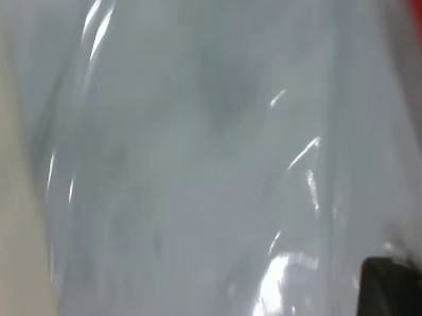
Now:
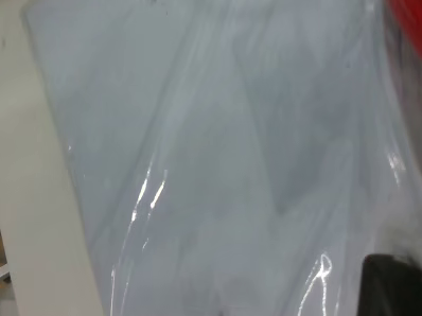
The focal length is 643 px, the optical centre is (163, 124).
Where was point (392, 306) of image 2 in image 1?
on the gripper
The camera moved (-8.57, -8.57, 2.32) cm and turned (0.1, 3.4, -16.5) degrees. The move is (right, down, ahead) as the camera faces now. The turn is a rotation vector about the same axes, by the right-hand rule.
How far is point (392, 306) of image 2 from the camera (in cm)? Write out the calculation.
In image 1: it moves with the camera, so can't triangulate
Depth by eye: about 10.1 cm
